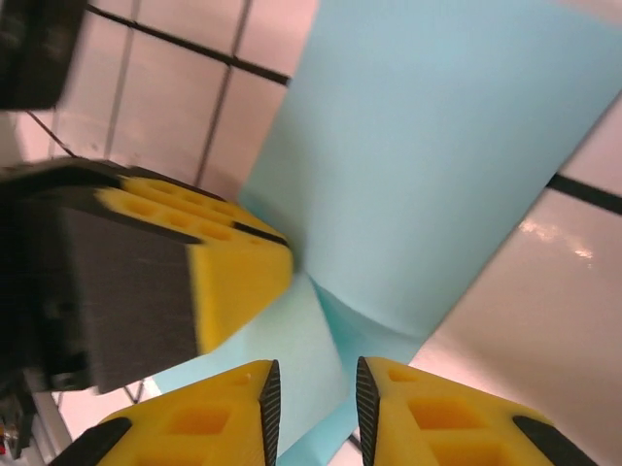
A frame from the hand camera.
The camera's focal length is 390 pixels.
Estimate depth: the surface at (492,199). Tell me briefly.
Answer: Estimated at 0.101m.
Please tell me the depth of the surface at (552,300) as seen from the camera. Tell me briefly.
Answer: Approximately 0.093m.
Which one is more in the foreground, the surface at (582,134) or the surface at (75,38)? Tell me briefly.
Answer: I'd say the surface at (582,134).
Tell me if the surface at (259,52) is nearer to the camera than 0.086m. Reply YES or NO.
Answer: NO
Need depth of the surface at (403,299) from the camera. Tell me briefly.
Answer: Roughly 0.118m.
What distance separates the surface at (319,77) from the camera? Tell me briefly.
Answer: The camera is 0.136m from the surface at (319,77).
For the log: distance between the surface at (582,134) and the surface at (552,300)? Tell me briefly.
Answer: My estimate is 0.040m.
